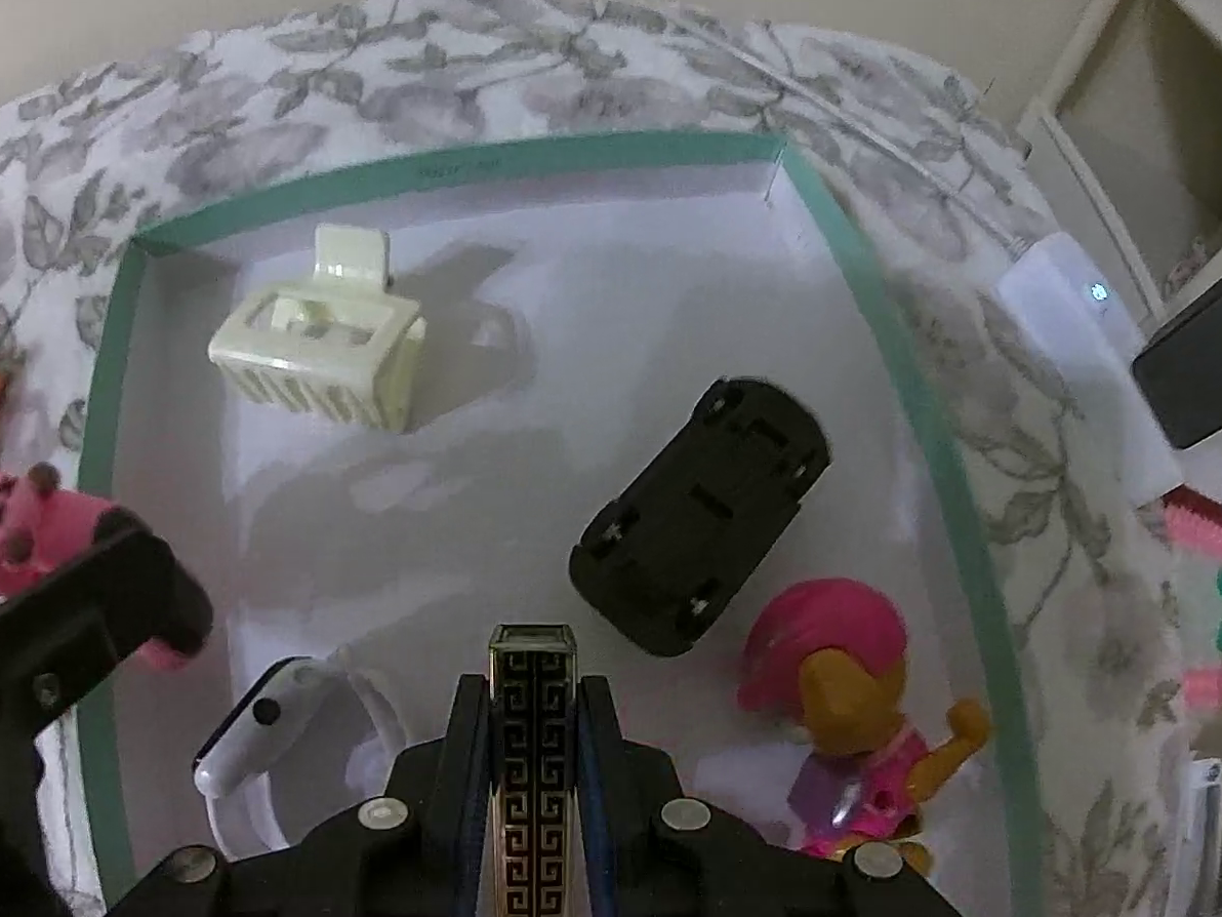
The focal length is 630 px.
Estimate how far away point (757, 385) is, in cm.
15.2
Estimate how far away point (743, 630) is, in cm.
15.8
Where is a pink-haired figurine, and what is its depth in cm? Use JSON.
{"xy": [823, 654], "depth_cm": 11.9}
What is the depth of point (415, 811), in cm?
7.8
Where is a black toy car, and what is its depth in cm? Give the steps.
Position in the image: (664, 557)
Opposite edges: (649, 463), (759, 562)
Span in the image = sqrt((759 - 649)^2 + (562 - 463)^2) = 148 px
Physical span: about 3.4 cm
Distance = focal length * physical span / span in the image = 630 * 3.4 / 148 = 14.5 cm
